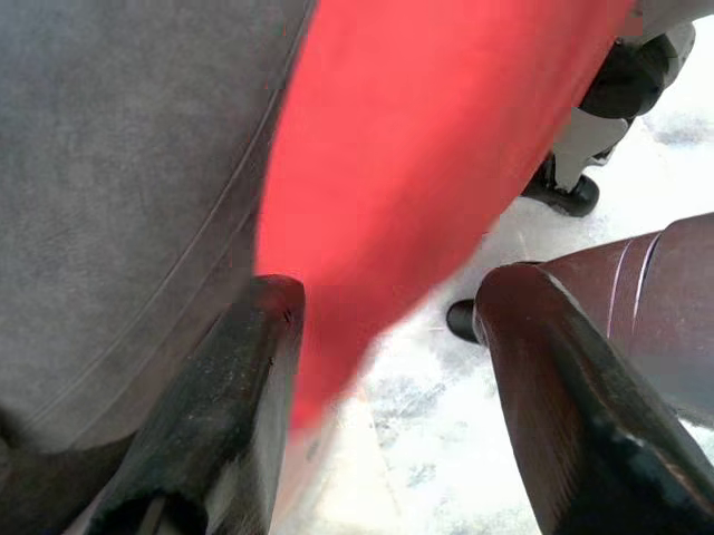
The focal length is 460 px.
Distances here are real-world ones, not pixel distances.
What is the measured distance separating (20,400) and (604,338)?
0.448 m

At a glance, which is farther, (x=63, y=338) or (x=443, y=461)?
(x=443, y=461)

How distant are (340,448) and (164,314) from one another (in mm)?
429

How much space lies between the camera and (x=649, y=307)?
0.652 ft

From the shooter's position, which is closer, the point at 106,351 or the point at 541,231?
the point at 106,351

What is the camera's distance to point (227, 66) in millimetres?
373

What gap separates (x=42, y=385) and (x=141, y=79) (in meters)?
0.263

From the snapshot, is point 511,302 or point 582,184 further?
point 582,184

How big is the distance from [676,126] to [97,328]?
82.1 centimetres

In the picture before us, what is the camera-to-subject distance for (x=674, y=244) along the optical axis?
196 mm

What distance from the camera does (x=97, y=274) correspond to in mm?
371

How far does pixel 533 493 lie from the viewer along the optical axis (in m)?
0.074

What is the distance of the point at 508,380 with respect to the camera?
0.278ft

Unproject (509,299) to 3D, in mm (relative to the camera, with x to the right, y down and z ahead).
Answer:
(29, 6, 88)

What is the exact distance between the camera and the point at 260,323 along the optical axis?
0.239 ft

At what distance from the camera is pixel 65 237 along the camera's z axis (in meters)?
0.365

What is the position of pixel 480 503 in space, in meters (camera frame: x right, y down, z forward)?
(0.184, 0.359, 0.684)
